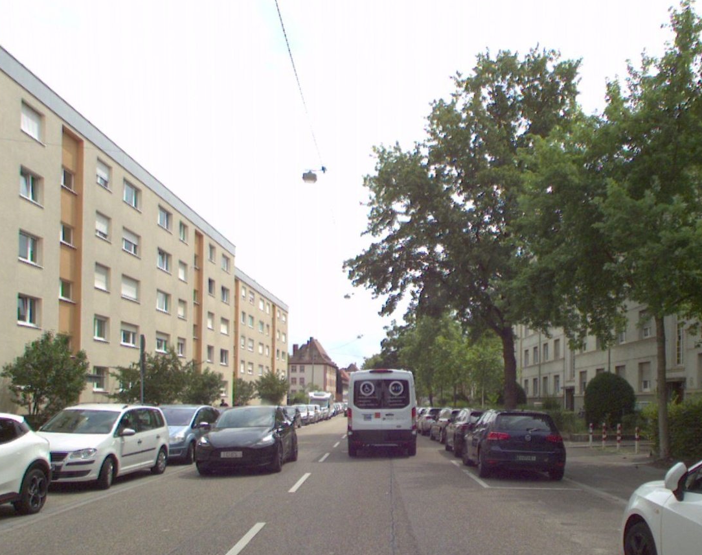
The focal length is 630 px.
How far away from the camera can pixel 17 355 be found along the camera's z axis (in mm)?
27335

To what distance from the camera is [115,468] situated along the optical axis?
1231 cm

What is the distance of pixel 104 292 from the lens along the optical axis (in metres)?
35.3

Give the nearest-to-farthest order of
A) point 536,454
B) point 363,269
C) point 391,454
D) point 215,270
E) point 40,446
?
point 40,446
point 536,454
point 391,454
point 363,269
point 215,270

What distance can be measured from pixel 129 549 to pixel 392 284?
2552 centimetres

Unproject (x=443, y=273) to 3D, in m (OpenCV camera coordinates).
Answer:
(5.00, -0.13, 34.12)

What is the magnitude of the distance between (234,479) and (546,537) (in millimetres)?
7846

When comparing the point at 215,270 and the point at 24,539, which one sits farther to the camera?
the point at 215,270

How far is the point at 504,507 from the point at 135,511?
5605 mm

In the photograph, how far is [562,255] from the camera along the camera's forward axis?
17.2 metres

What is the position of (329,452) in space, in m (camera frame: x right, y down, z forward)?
(-0.66, 5.47, 19.32)

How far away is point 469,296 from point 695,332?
15071mm

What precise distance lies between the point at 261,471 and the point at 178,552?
8255 millimetres

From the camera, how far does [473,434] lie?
1322cm

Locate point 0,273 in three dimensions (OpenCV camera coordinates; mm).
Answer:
(-14418, -23, 26810)

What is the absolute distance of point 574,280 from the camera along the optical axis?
18.9 m

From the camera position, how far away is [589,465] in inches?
619

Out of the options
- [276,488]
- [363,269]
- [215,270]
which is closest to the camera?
[276,488]

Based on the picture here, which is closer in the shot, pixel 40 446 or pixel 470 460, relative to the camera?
pixel 40 446

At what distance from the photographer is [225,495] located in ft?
34.5

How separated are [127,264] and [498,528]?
1360 inches

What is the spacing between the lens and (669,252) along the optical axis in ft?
43.9

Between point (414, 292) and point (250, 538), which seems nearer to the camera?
point (250, 538)
